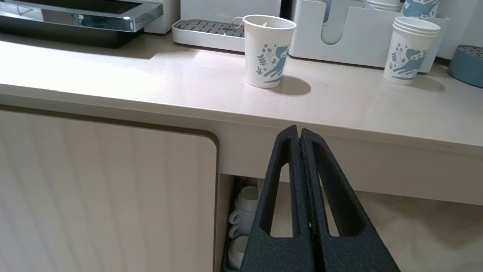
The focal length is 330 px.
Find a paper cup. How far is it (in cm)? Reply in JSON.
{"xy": [269, 29], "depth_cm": 42.8}
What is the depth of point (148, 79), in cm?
46.0
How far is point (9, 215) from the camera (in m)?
0.528
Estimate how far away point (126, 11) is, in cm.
53.2
